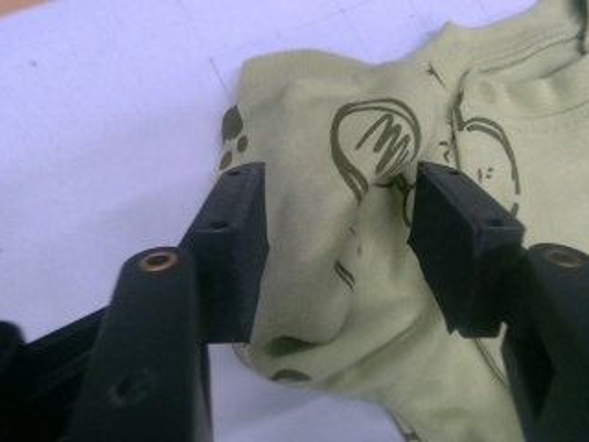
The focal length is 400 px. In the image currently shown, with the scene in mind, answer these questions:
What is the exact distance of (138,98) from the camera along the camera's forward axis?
0.157 meters

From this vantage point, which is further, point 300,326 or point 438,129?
point 438,129

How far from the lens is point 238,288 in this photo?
0.273 feet

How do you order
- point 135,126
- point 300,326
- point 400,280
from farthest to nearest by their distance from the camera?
point 135,126, point 400,280, point 300,326

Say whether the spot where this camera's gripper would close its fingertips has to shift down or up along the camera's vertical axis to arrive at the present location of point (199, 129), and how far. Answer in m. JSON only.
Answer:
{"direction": "up", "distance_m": 0.030}

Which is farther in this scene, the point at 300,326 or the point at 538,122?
the point at 538,122

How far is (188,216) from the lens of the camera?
147mm

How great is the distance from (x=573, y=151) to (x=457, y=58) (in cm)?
6.2

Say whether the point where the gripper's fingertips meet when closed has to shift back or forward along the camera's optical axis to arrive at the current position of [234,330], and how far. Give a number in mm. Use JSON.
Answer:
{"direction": "back", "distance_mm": 21}

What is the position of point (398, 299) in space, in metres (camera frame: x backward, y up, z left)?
(-0.128, -0.026, -0.034)

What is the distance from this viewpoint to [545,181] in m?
0.155

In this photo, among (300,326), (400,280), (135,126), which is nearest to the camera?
(300,326)

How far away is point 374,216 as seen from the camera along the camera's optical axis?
0.133 metres

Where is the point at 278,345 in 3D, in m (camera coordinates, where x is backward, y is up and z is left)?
(-0.115, -0.036, 0.004)

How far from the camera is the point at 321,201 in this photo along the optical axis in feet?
0.325

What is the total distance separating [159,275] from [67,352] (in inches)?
0.76

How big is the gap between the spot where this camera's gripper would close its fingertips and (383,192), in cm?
3.4

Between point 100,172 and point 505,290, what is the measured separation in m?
0.138

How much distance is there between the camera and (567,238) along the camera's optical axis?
15.0 centimetres

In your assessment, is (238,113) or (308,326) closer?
(308,326)

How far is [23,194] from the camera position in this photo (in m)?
0.147

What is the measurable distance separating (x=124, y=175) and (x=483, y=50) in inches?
6.13

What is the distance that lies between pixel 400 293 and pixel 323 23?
116 mm

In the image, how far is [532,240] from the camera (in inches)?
5.87

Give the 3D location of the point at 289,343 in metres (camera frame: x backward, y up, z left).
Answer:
(-0.116, -0.035, 0.001)

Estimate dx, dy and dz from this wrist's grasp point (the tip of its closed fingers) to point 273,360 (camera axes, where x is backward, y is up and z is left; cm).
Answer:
(-0.8, -4.4, 1.8)
